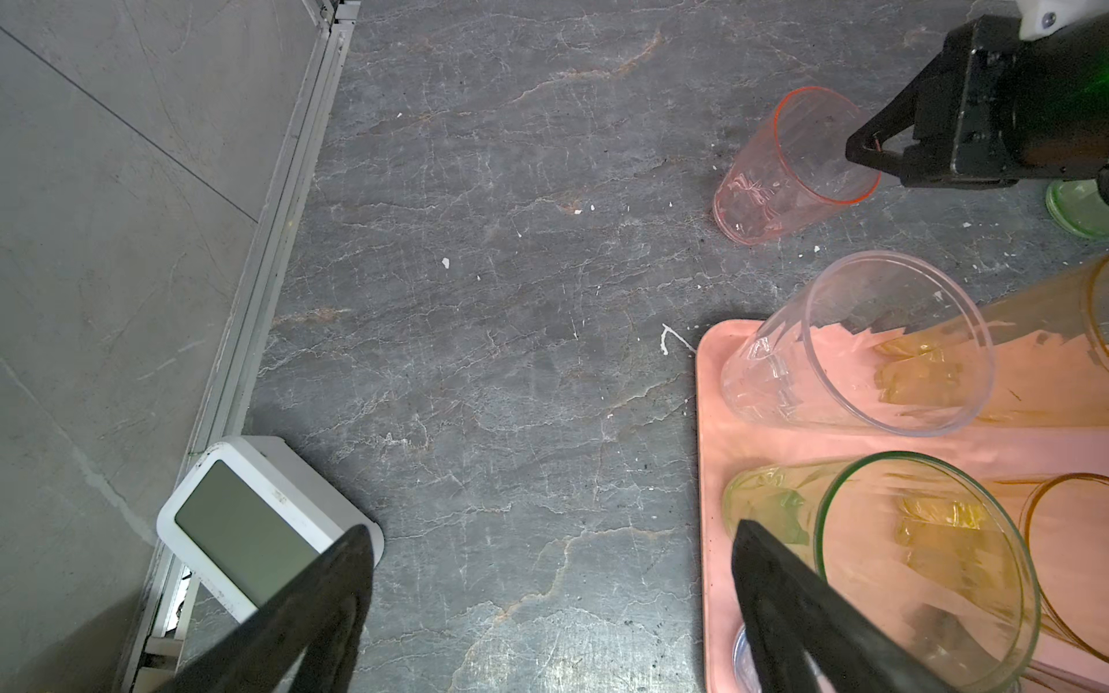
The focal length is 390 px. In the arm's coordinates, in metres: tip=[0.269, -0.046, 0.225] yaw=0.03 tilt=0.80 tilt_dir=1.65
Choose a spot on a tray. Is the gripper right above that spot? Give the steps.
Tray: at (991, 453)
Where the gripper would land: (562, 498)
Gap right in the image ≈ 0.325 m
Gap up in the image ≈ 0.027 m
Image right, in the arm's axes = (cos(yaw), sin(yaw)) = (cos(0.03), sin(0.03)) = (1.000, 0.030)
Image up, in the arm's axes = (-sin(yaw), cos(yaw)) = (-0.030, 1.000)
Move = gap right * image right + gap up * image up = 0.325 * (1.000, 0.030) + 0.027 * (-0.030, 1.000) = (0.324, 0.037) m
Target = tip + move = (0.269, -0.046) + (0.324, 0.037) = (0.593, -0.009) m
Length of the move = sqrt(0.324^2 + 0.037^2) = 0.326 m
Lined up (within 0.02 m)? 0.326 >= 0.02, so no
